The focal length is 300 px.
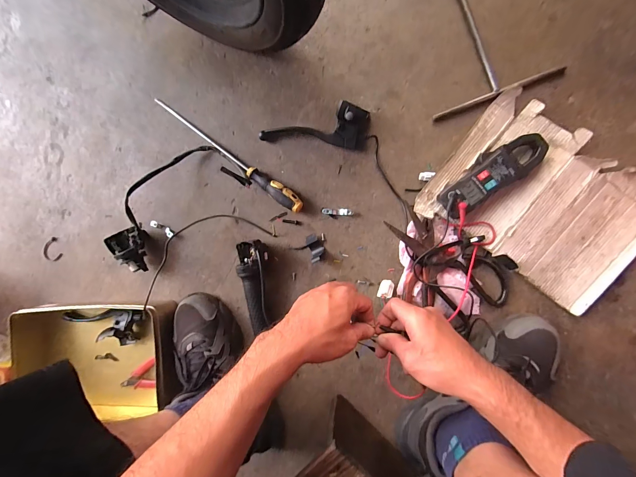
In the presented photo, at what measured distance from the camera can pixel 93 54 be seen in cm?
57.6

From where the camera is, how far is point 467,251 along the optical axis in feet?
1.529

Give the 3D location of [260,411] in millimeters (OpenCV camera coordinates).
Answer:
(-53, 158, 271)

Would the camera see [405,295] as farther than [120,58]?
No

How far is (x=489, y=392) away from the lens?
27.5cm

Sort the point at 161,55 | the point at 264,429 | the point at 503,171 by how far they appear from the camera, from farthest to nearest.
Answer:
the point at 161,55
the point at 264,429
the point at 503,171

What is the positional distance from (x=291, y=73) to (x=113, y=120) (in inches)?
14.21

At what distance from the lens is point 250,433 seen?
0.269m

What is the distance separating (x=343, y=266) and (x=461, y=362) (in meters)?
0.245

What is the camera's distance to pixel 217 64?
537mm

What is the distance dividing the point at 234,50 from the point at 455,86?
382mm

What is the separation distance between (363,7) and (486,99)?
0.840 ft

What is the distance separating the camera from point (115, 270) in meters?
0.585

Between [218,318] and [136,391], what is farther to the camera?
[136,391]

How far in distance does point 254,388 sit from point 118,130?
565 mm

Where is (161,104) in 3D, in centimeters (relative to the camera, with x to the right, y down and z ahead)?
(-29.3, -25.2, 55.3)

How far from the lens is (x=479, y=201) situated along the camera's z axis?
0.437m

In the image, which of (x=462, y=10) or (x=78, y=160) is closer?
(x=462, y=10)

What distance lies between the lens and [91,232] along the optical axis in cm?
59.2

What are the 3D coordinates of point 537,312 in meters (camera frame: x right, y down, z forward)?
(0.344, 0.116, 0.463)

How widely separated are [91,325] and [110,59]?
52.1cm

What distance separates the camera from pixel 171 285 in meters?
0.558

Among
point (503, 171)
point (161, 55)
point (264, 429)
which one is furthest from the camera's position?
point (161, 55)
